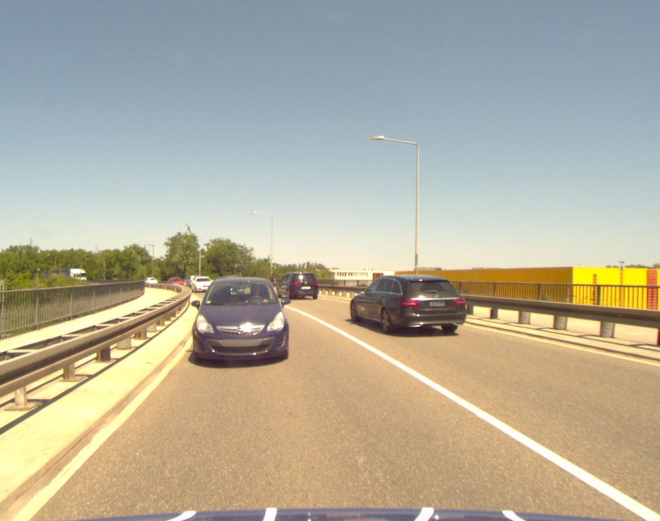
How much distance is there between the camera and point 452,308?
1018 cm

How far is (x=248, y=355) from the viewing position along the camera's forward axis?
740 centimetres

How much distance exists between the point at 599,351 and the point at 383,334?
181 inches

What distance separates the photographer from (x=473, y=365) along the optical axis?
8.16 m

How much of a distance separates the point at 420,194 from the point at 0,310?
21295 millimetres

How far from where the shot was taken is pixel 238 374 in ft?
24.7

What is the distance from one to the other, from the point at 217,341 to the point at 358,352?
3.18 metres

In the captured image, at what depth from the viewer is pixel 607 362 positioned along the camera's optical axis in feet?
27.5

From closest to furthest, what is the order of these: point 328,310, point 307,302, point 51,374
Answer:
point 51,374 → point 328,310 → point 307,302

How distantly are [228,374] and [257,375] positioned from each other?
500mm

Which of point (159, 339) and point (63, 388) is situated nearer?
point (63, 388)

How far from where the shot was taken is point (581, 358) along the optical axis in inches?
339

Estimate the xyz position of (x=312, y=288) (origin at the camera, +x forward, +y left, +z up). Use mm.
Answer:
(25958, 1078, -1615)

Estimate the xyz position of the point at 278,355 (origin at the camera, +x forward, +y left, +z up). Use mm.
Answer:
(8057, 945, -1677)

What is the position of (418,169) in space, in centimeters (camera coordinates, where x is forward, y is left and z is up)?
(2573, -454, 483)

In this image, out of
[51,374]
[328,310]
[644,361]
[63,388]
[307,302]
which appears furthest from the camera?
[307,302]

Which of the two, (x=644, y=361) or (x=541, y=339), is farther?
(x=541, y=339)

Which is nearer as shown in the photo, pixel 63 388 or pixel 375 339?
pixel 63 388

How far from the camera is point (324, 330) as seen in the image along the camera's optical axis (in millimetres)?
12910

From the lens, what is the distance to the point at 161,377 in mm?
7183

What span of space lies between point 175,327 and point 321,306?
377 inches

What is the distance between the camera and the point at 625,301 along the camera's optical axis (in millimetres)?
13002

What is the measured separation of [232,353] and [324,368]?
165cm
